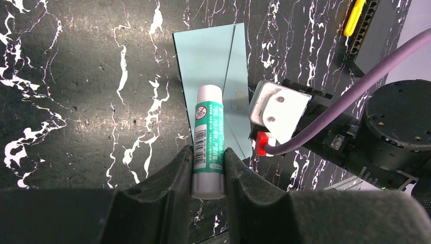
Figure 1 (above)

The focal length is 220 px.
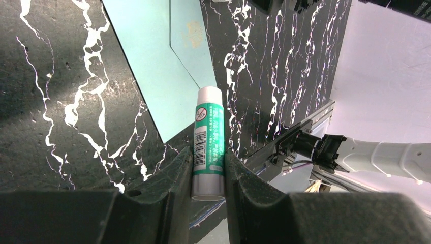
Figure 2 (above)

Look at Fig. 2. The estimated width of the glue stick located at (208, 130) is 19 millimetres.
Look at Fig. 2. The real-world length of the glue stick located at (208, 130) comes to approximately 74 millimetres.
